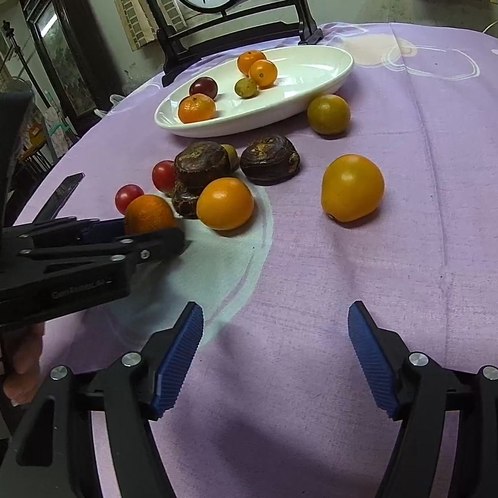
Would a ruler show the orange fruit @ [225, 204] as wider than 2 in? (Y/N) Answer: N.
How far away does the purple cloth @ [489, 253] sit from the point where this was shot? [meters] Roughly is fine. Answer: 0.12 m.
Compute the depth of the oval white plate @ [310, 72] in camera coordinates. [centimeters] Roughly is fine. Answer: 31 cm.
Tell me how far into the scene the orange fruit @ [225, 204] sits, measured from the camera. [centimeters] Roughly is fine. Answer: 16 cm.
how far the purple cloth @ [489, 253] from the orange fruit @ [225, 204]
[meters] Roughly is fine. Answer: 0.16 m.
